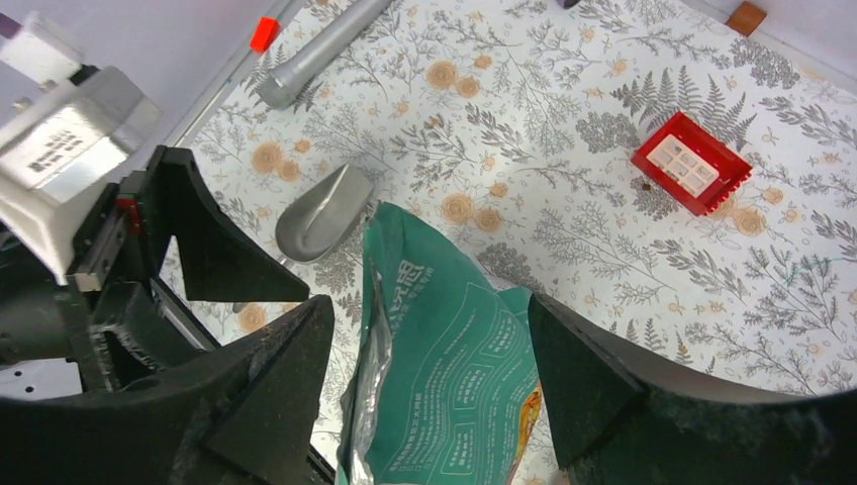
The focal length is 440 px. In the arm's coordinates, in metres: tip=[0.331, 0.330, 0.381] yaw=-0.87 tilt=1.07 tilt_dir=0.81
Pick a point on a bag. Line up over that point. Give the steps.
Bag: at (442, 399)
Where the gripper would land: (464, 310)
Error right in the image ≈ -0.018 m
Error up in the image ≈ -0.049 m
Image right, in the arm's axes = (cos(yaw), sin(yaw)) = (cos(-0.87), sin(-0.87)) = (0.645, -0.764)
Image up, in the arm's axes = (-sin(yaw), cos(yaw)) = (0.764, 0.645)
Move = error right × image right + error up × image up = -0.018 × (0.645, -0.764) + (-0.049) × (0.764, 0.645) = (-0.049, -0.018) m
New position = tip + move = (0.331, 0.330) + (-0.049, -0.018) = (0.282, 0.312) m
Length of the move = √((-0.049)² + (-0.018)²) = 0.052 m
Already lined up (within 0.02 m)? 0.052 ≥ 0.02, so no
